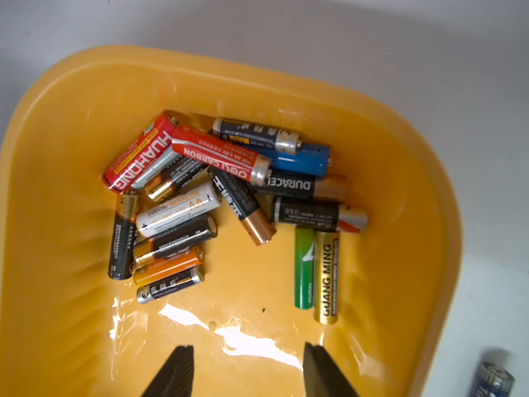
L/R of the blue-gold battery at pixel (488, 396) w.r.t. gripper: right
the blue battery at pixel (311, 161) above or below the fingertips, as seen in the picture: above
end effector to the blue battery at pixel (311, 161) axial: 6.0 cm
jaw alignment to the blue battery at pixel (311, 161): 3.1 cm right / 5.1 cm up
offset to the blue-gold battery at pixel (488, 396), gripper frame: 12.8 cm right / 5.5 cm down / 2.1 cm forward
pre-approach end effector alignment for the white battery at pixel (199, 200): 2.5 cm left / 2.9 cm up
